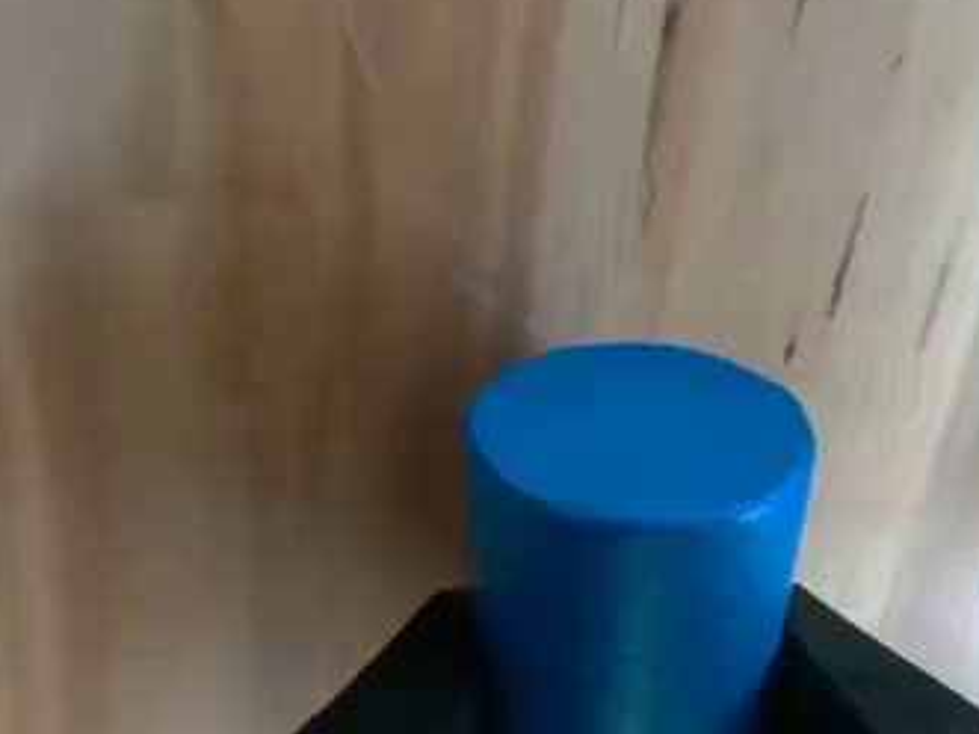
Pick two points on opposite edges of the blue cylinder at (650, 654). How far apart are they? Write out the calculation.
True size ≈ 2.6 cm
Endpoints: (483, 654), (773, 654)
Size in pixels = 773 − 483 = 290 px
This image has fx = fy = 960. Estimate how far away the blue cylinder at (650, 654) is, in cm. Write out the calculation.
Distance from the camera = focal length × true size / size in pixels = 960 × 2.6 / 290 = 8.6 cm
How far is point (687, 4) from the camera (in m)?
0.093
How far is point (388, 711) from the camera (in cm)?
7.5
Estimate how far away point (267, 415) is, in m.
0.101
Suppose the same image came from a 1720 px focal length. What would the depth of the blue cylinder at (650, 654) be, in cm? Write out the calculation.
Distance from the camera = focal length × true size / size in pixels = 1720 × 2.6 / 290 = 15.4 cm
